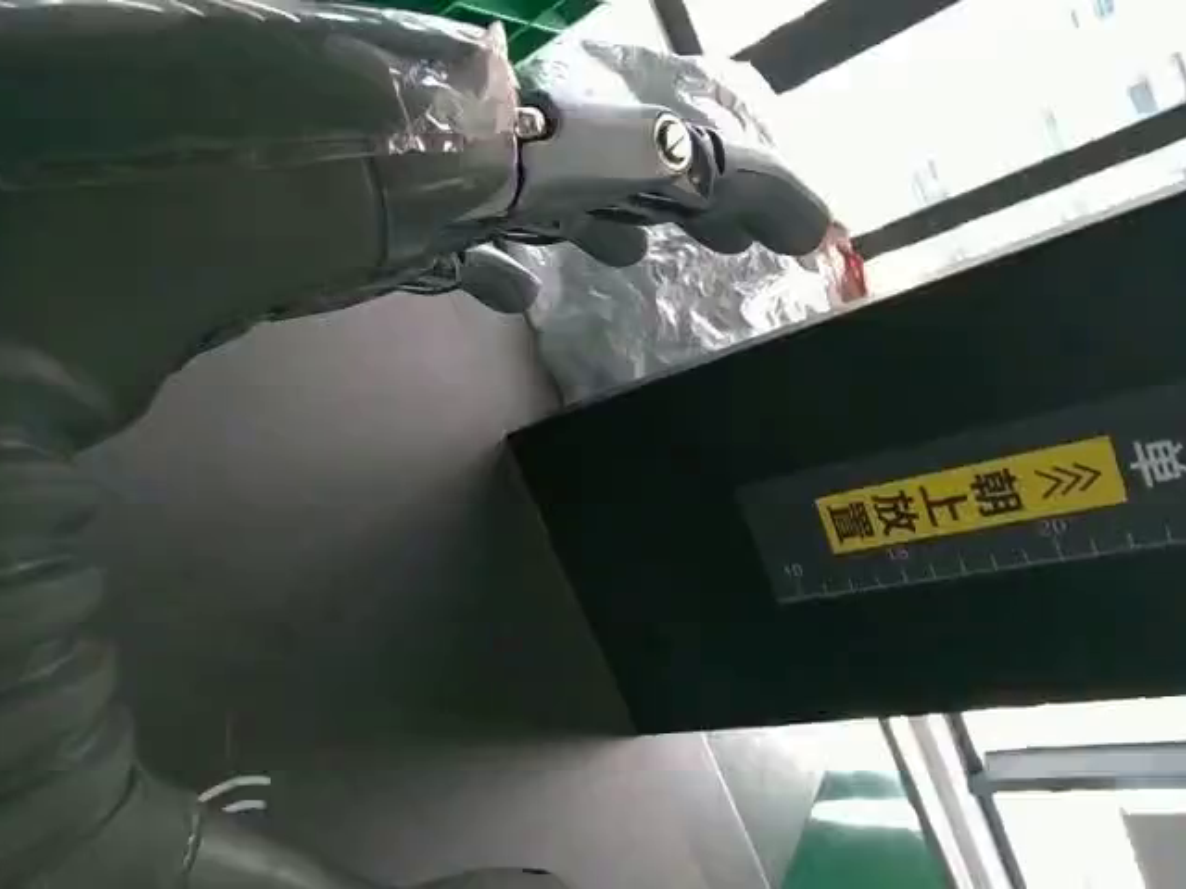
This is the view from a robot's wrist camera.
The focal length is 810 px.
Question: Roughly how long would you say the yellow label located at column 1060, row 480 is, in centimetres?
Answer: 8.5 cm

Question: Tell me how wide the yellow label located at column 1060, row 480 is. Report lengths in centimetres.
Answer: 2.0 cm

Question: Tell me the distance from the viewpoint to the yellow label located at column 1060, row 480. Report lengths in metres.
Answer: 0.224 m

